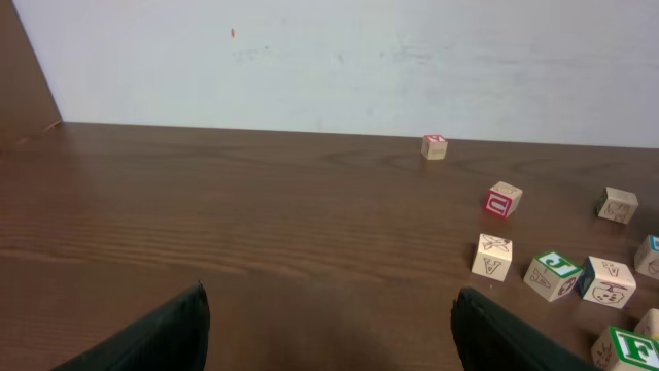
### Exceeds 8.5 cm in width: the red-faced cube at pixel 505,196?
No.

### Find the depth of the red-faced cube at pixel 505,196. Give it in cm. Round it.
39 cm.

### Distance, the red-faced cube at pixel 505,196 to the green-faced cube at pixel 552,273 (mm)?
119 mm.

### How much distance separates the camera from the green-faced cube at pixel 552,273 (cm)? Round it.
29 cm.

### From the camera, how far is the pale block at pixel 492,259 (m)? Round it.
0.31 m.

